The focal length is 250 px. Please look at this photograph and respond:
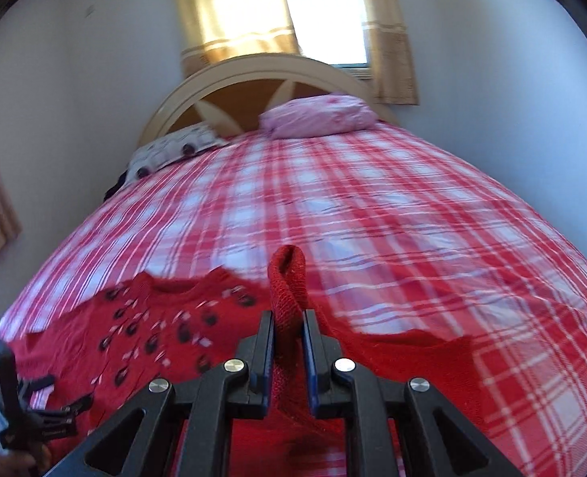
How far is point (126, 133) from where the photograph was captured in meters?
1.484

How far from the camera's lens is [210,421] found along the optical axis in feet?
0.157

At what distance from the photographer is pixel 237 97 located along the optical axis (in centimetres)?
140.7

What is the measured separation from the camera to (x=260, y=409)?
6.2 centimetres

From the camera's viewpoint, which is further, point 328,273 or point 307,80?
point 307,80

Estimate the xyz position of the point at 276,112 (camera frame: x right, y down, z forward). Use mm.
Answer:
(-85, -673, 1193)

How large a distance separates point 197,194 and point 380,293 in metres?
0.613

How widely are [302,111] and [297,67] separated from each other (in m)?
0.504

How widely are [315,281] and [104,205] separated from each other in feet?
3.815

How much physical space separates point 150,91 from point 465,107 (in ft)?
7.745

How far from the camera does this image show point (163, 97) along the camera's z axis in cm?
140.1

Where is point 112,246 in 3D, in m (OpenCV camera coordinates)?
(-0.493, 0.013, 0.542)

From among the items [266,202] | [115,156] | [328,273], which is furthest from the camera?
[115,156]

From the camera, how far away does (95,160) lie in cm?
154.2

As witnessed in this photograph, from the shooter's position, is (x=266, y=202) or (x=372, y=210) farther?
(x=266, y=202)

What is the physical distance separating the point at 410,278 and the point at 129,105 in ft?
6.783

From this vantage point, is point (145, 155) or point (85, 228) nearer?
point (85, 228)

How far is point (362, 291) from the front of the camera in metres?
0.304

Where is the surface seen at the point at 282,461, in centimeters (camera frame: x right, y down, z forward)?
(-0.7, 18.5, 14.3)

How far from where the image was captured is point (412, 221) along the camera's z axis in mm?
418

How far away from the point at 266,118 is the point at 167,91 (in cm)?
86.4

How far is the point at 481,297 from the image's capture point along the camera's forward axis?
254mm

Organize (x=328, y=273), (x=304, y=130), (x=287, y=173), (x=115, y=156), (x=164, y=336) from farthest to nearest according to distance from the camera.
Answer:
(x=115, y=156) → (x=304, y=130) → (x=287, y=173) → (x=328, y=273) → (x=164, y=336)
